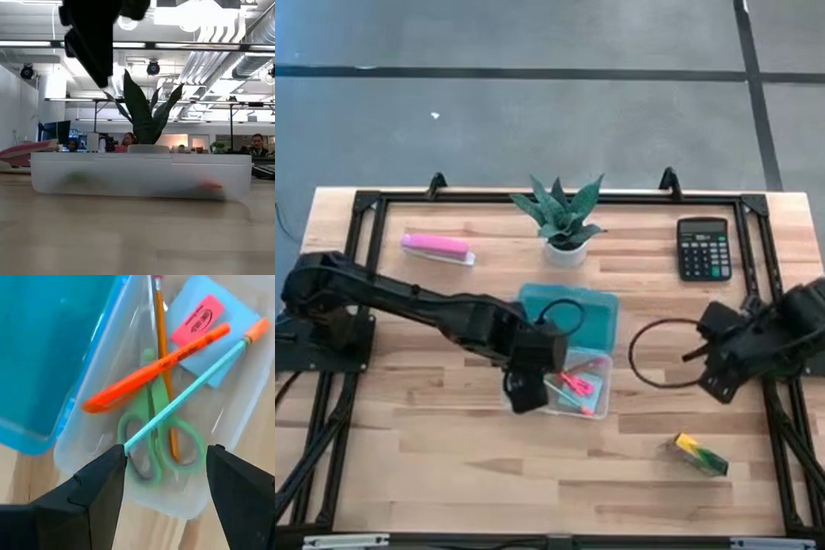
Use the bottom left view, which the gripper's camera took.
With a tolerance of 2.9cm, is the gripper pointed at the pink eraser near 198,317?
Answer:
No.
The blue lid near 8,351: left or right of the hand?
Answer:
Left.
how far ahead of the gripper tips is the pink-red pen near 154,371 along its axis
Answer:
Roughly 104mm.
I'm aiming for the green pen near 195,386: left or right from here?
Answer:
Right.
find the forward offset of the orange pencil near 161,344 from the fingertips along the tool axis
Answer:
Roughly 124mm.
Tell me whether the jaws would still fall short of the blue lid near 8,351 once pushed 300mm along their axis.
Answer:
No.
